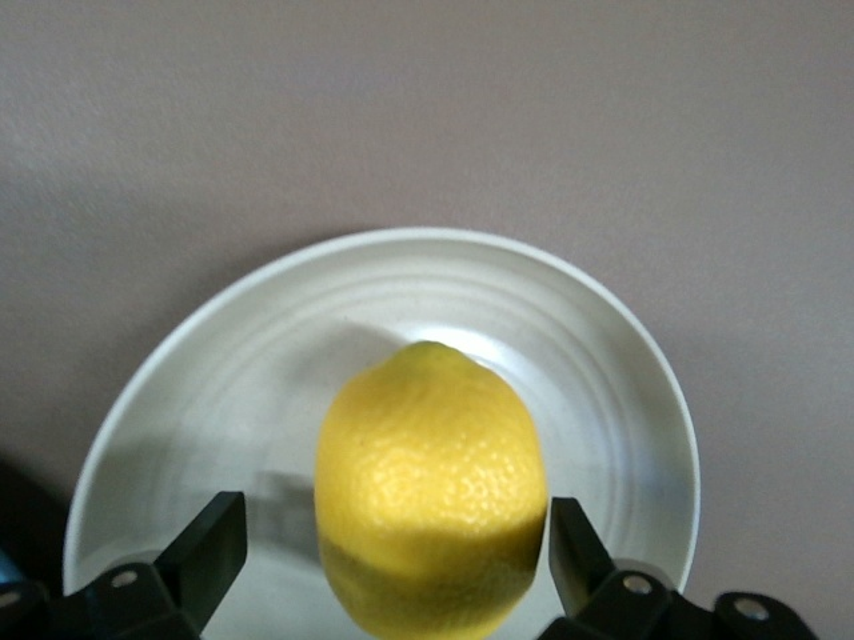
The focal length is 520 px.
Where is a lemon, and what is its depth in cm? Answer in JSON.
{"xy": [431, 494], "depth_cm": 12.0}
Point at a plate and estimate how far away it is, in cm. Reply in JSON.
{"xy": [220, 412], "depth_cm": 14.7}
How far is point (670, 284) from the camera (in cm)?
19.1
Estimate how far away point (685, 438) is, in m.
0.167
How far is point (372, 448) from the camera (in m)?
0.124
